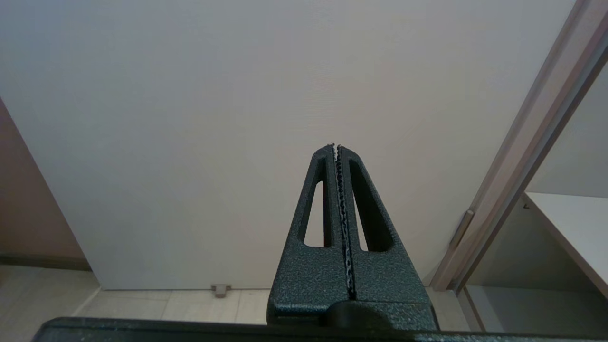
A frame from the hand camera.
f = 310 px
Operator: How far from the camera would you say pixel (530,85) is? I need it in millimetres. No need to be exact.
Robot: ~519 millimetres.
Operator: What is the depth value of pixel (585,159)? I need it in millimetres. No need to be exact.
Robot: ~576 millimetres.
Operator: Judging by depth only, is pixel (266,72) nearer to the viewer than pixel (185,203)? Yes or no?
Robot: Yes.
Operator: Could you estimate how far pixel (159,265) is from the camera? I need it in millimetres. No need to be exact.
Robot: ~799 millimetres.
Operator: is pixel (278,187) further away than 1000 millimetres from cam
Yes or no?
Robot: No.
